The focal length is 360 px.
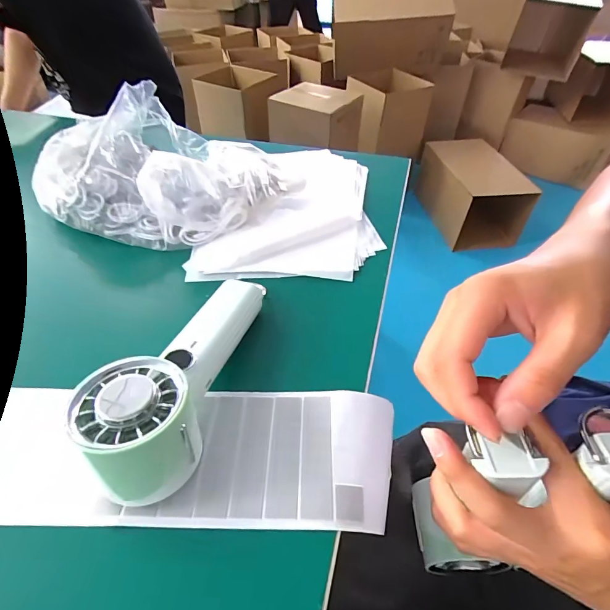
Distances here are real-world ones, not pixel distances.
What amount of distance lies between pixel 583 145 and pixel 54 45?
7.663ft

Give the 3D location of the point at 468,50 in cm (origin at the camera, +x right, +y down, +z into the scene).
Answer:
(88.9, -138.1, 194.5)

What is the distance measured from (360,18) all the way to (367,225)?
1.48 meters

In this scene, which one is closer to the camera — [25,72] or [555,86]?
[25,72]

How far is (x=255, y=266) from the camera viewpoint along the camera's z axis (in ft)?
1.19

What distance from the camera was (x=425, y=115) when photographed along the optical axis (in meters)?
1.64

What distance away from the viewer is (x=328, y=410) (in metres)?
0.26

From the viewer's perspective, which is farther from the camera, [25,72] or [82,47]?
[25,72]

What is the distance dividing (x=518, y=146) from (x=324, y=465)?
2.23 metres

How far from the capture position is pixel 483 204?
1.37m

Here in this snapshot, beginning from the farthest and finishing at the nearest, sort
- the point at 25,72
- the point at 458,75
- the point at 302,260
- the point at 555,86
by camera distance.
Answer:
1. the point at 555,86
2. the point at 458,75
3. the point at 25,72
4. the point at 302,260

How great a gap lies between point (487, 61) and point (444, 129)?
0.34 meters

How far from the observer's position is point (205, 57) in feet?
6.21

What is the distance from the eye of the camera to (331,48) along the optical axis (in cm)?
184.2

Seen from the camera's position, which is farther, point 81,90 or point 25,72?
point 25,72

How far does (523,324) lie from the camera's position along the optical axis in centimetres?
19.6

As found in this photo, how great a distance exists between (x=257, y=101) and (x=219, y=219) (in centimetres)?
141.3

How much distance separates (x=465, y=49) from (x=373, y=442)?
7.738ft

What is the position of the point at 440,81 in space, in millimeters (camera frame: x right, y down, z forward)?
(586, -965, 1551)

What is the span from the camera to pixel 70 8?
80.6 cm

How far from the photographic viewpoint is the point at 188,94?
1708mm

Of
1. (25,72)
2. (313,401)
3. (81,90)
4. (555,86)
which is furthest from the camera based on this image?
(555,86)

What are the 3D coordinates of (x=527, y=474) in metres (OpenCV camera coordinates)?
(0.118, 0.090, 0.190)
